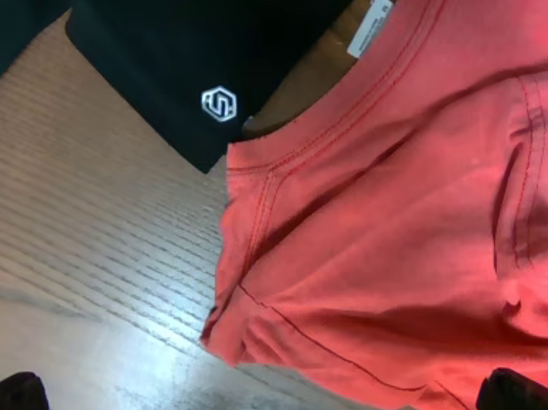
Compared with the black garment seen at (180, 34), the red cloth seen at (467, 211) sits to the right in the photo.
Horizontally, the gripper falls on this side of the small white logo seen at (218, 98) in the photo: right
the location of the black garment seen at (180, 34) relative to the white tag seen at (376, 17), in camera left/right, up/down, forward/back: 9.9 cm left, 1.3 cm down and 0.9 cm back
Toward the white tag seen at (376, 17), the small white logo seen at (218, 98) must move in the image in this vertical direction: up.
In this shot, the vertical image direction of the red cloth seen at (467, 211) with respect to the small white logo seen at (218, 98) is down.
